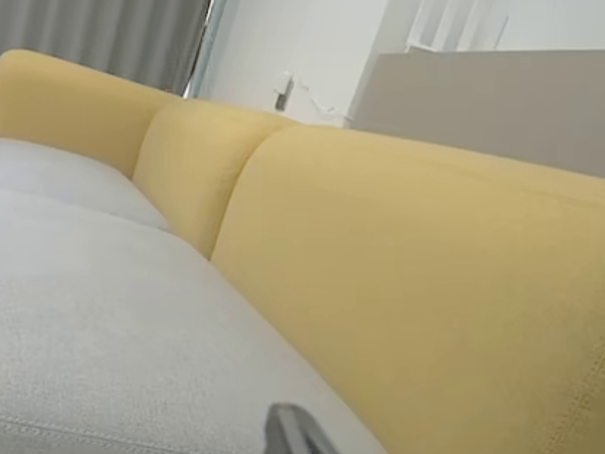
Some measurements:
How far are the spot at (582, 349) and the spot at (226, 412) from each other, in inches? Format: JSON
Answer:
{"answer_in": 12.9}
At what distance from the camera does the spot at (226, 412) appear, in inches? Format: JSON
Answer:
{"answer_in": 27.3}
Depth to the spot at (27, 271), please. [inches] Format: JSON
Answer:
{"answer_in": 35.3}
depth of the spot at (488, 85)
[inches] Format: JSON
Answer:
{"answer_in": 62.0}
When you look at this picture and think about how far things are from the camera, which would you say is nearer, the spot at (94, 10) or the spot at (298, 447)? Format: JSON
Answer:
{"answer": "spot at (298, 447)"}
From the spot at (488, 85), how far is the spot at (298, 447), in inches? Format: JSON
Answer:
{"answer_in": 60.9}
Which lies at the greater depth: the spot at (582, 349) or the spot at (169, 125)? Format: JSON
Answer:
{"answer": "spot at (169, 125)"}
